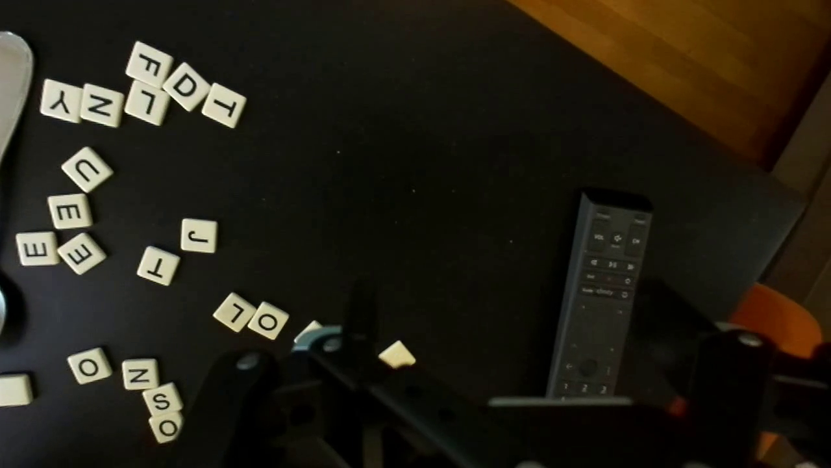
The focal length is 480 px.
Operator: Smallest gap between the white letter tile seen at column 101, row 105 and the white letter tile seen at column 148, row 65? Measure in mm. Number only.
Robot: 11
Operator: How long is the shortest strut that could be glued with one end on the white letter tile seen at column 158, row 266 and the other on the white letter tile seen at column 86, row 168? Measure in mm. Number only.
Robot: 43
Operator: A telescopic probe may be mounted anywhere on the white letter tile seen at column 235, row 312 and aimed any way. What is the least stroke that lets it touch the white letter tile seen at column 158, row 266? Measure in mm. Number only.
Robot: 32
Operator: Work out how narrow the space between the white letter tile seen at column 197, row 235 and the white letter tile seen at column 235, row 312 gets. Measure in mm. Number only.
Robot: 29
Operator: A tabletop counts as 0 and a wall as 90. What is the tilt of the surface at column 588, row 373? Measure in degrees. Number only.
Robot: 3
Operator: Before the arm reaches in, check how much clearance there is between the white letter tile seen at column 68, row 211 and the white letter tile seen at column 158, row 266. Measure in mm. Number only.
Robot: 32
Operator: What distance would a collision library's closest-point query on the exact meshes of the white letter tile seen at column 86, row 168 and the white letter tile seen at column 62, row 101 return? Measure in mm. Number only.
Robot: 14
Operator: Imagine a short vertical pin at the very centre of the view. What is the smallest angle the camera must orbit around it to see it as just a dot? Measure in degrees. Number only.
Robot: 15
